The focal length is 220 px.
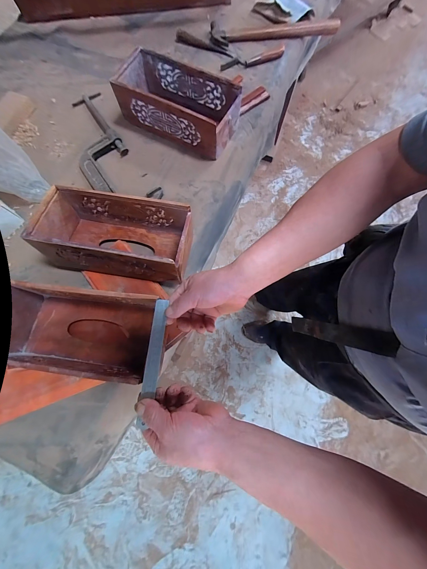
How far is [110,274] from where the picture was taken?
44.8 cm

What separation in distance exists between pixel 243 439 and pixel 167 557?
1.315 m

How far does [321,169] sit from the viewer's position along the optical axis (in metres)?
1.464

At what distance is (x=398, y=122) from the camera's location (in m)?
1.603

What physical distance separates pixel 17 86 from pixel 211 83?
0.533 m

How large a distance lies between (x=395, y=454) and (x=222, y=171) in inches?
57.59

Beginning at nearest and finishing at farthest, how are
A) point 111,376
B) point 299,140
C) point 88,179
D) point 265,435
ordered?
1. point 265,435
2. point 111,376
3. point 88,179
4. point 299,140

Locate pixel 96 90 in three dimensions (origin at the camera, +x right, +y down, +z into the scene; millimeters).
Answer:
(-314, -523, 591)

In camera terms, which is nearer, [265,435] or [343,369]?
[265,435]

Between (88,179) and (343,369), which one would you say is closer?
(343,369)

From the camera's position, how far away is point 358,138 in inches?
61.02

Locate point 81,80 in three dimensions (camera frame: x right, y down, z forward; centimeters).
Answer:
(-36.2, -56.1, 60.4)

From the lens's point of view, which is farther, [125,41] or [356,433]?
[356,433]

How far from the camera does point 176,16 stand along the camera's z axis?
0.669 metres

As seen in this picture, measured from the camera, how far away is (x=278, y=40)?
626 mm

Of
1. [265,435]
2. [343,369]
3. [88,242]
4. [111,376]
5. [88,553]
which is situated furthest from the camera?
[88,553]

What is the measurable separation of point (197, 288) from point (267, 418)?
42.67 inches

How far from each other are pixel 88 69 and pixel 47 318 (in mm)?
691

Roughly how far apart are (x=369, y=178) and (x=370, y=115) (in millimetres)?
1985

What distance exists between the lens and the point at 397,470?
3.384ft

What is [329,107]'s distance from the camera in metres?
1.624

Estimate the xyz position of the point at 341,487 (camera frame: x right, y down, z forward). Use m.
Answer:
(0.126, 0.201, 0.217)

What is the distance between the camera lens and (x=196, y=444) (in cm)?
24.1
